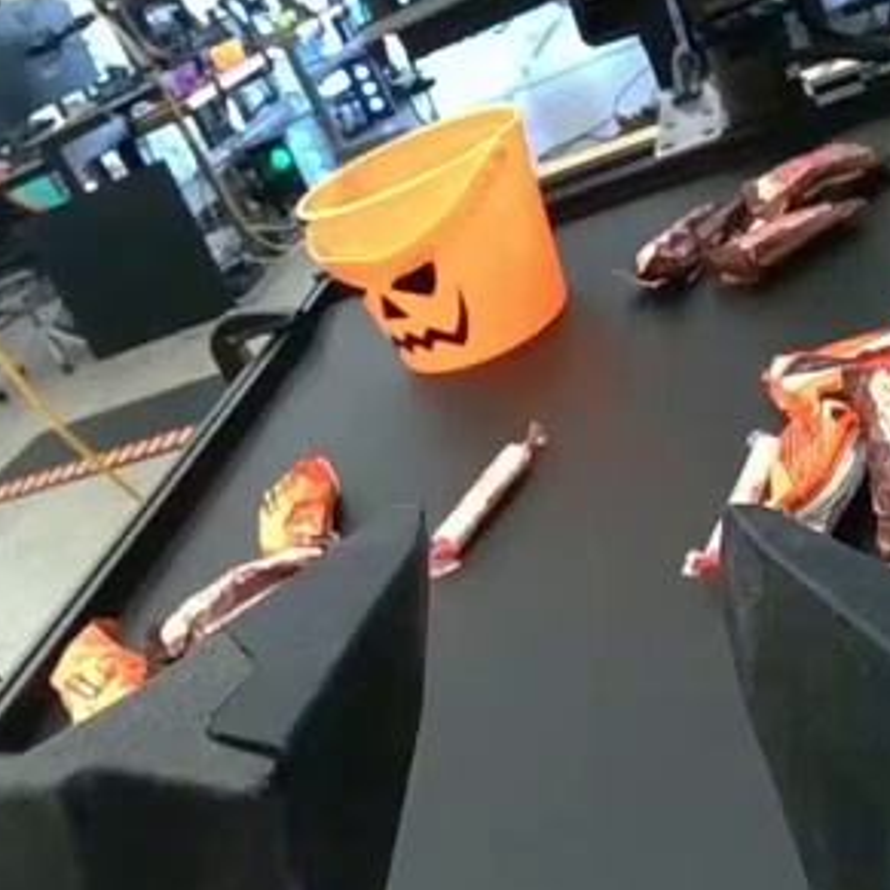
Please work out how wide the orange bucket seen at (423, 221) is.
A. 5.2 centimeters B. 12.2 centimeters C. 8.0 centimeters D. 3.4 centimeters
B
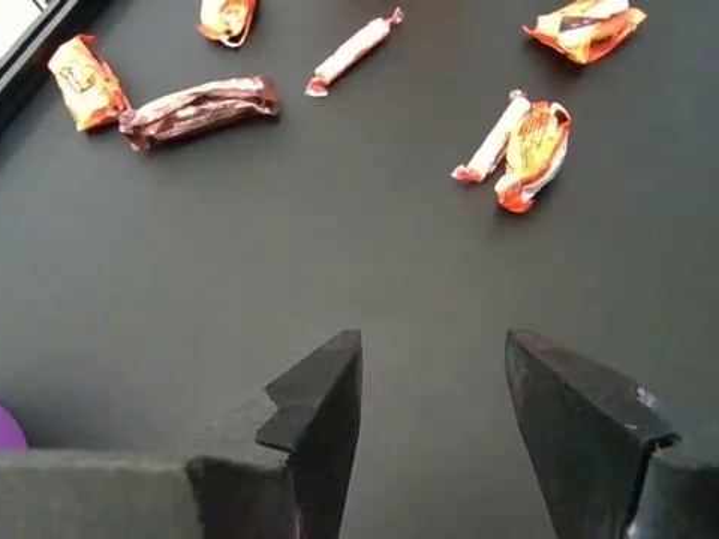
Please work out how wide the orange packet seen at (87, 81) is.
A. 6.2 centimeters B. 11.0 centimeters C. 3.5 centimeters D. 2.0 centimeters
C
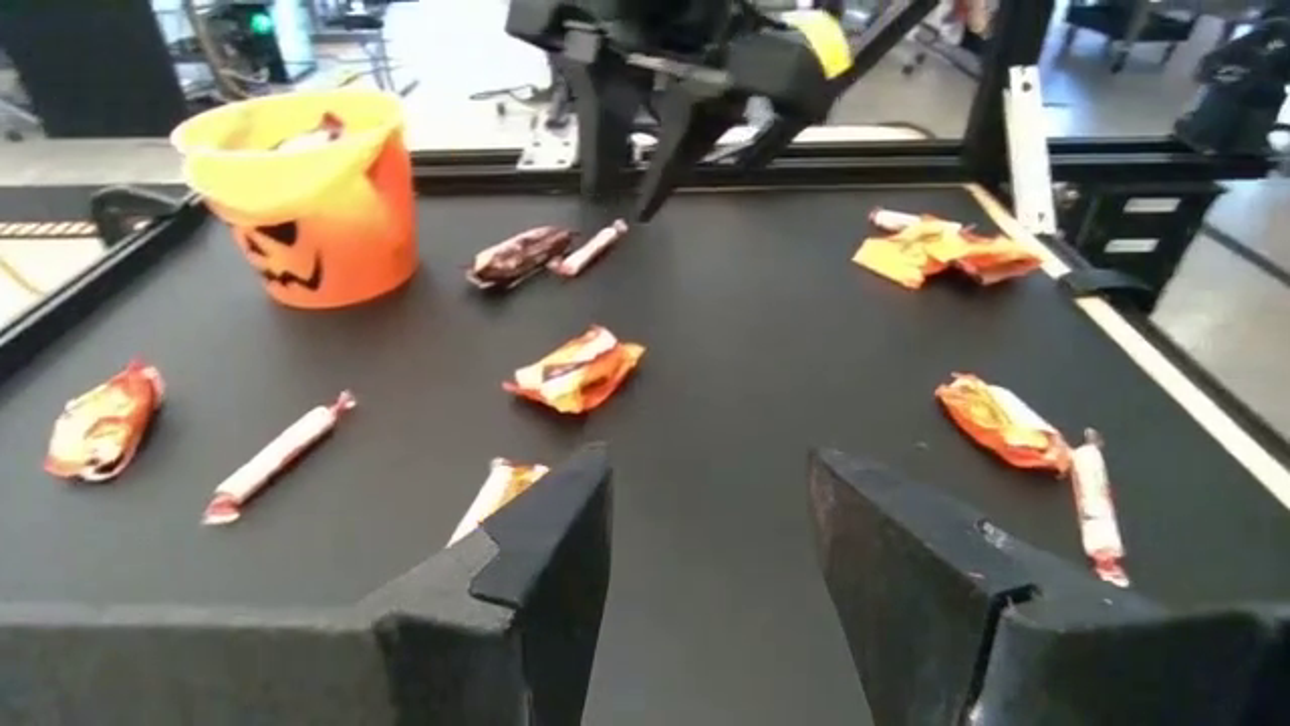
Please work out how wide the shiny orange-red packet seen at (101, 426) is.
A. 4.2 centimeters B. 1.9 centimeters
A
